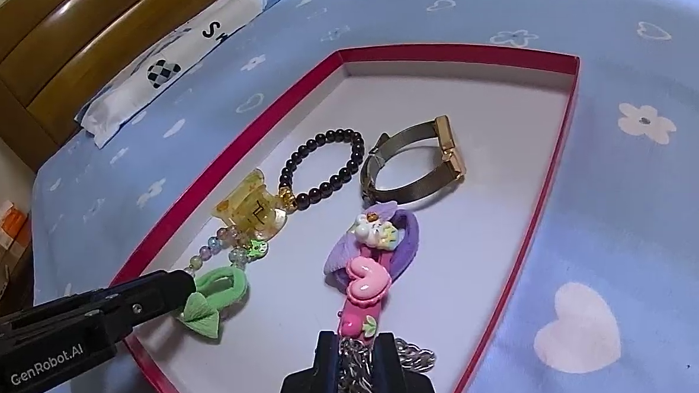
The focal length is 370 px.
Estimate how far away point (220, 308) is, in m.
0.185
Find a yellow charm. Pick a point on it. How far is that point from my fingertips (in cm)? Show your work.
Where the fingertips would meet: at (350, 349), depth ~ 12.9 cm
Yellow charm: at (256, 212), depth ~ 21.1 cm
Forward = object depth - fingertip depth = 21.1 - 12.9 = 8.2 cm
Right of the fingertips ~ -5.5 cm
Down from the fingertips ~ -5.8 cm
Distance = sqrt(forward**2 + right**2 + down**2) = sqrt(8.2**2 + (-5.5)**2 + (-5.8)**2) = 11.5 cm
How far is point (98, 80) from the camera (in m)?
0.821
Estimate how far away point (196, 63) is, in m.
0.670
